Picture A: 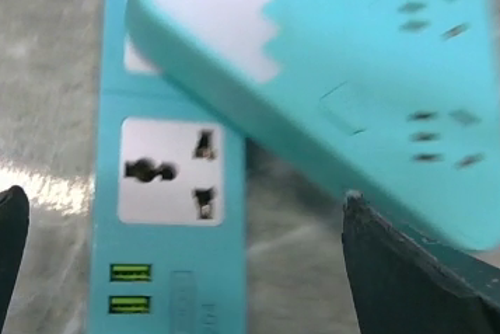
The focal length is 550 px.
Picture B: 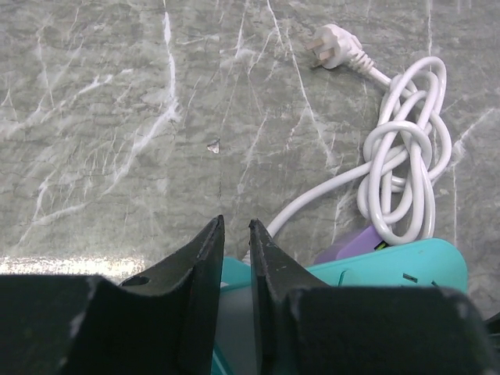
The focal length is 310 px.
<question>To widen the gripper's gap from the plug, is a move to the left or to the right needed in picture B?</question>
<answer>Left</answer>
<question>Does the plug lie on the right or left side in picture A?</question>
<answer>Left</answer>
